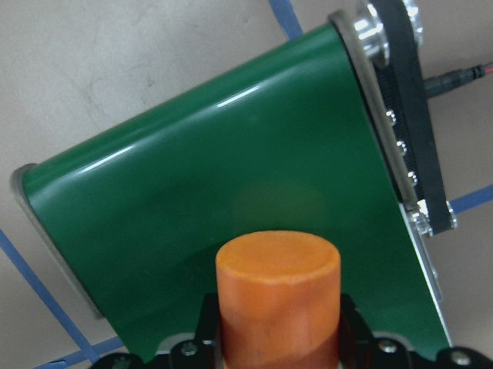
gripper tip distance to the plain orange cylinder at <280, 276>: 2 inches.
